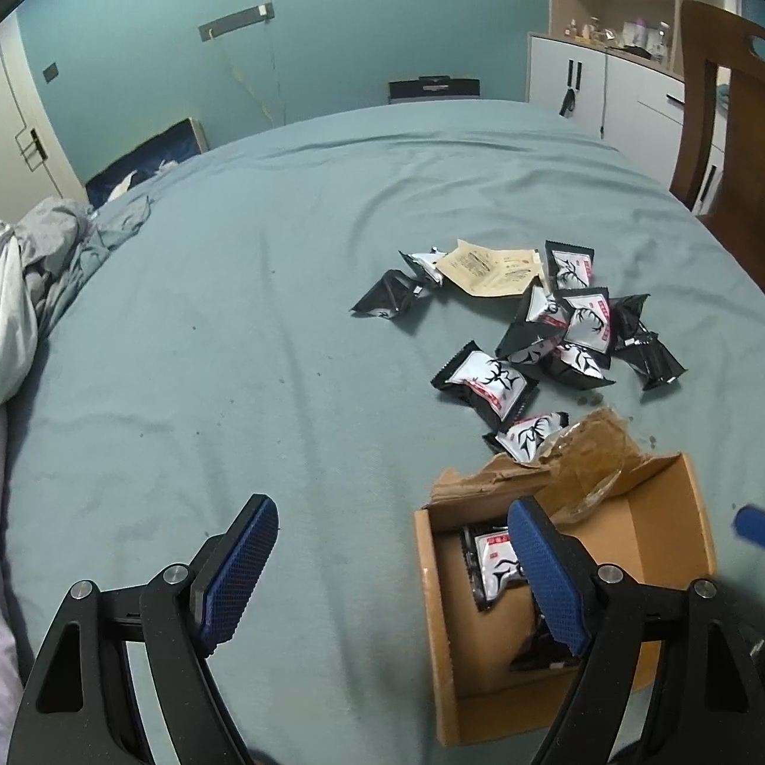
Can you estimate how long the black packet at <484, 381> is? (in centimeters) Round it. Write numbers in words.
Seven centimetres.
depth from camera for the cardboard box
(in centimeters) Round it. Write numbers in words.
Twenty centimetres.
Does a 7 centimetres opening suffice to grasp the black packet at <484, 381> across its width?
Yes.
